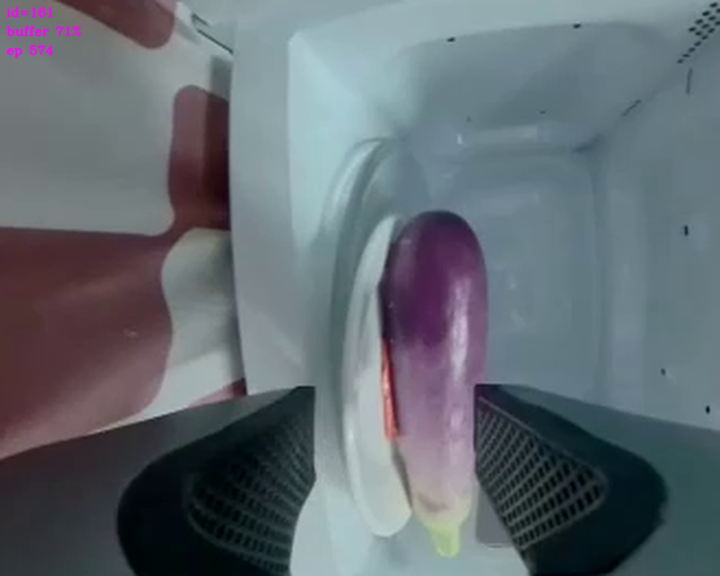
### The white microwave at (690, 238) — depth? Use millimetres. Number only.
144

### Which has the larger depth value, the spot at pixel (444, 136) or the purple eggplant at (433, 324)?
spot at pixel (444, 136)

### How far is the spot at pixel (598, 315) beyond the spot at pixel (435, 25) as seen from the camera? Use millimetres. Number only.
200

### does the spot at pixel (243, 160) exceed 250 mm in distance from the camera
Nope.

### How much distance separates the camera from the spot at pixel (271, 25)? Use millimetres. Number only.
93

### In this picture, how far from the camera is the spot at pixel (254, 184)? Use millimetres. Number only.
108

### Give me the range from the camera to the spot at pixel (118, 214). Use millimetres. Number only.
88

